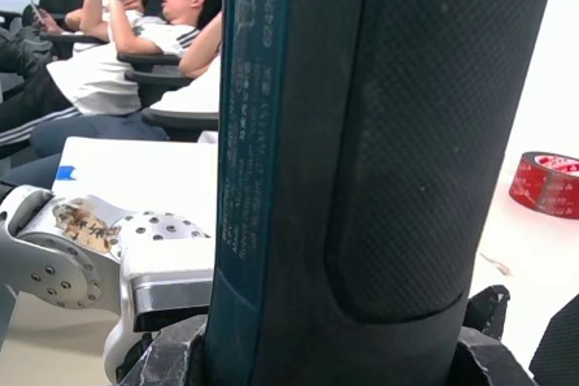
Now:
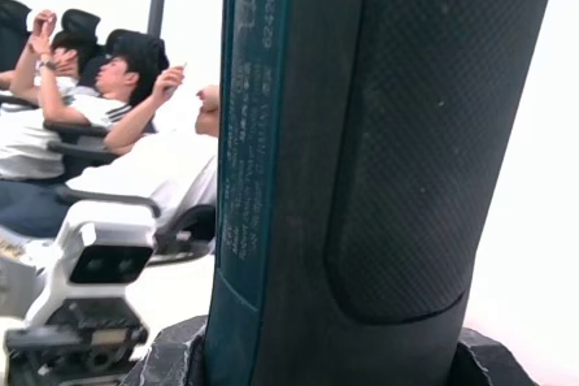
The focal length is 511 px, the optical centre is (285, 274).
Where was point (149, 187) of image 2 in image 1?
hidden
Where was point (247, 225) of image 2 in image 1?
on the gripper
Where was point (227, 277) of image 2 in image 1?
on the gripper
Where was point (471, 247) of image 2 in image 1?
on the gripper
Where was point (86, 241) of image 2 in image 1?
moved
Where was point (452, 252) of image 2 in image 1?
on the gripper
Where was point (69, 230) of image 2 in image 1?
moved
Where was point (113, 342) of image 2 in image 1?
hidden
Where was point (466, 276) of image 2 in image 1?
on the gripper
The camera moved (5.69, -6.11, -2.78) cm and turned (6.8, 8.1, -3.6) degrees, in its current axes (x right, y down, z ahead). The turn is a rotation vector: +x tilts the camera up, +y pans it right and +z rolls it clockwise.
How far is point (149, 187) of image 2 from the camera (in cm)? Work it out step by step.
Same point in image 1: hidden, so can't triangulate
Depth ≈ 127.6 cm
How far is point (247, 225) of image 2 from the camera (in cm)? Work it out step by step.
Same point in image 1: it moves with the camera, so can't triangulate
Depth ≈ 6.2 cm
